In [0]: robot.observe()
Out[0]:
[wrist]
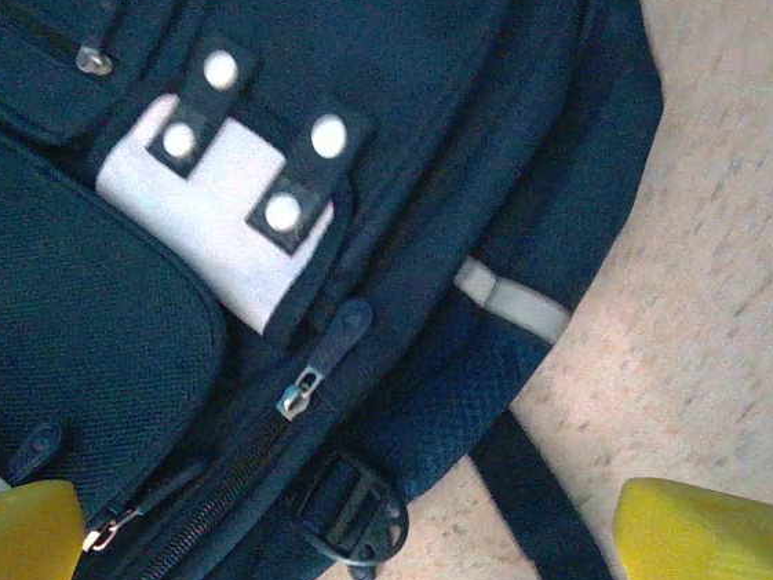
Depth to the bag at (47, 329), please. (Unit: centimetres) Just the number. 20
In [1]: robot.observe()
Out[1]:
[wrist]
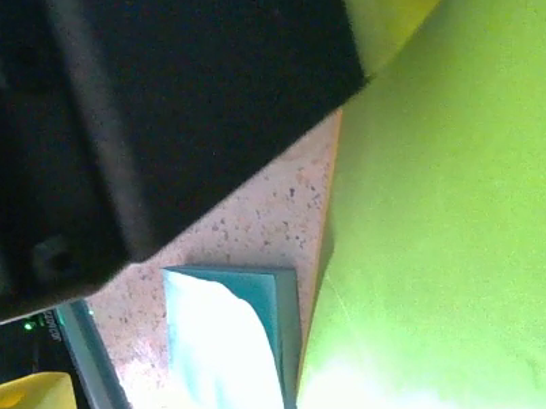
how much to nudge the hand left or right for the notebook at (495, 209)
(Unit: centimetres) right 7
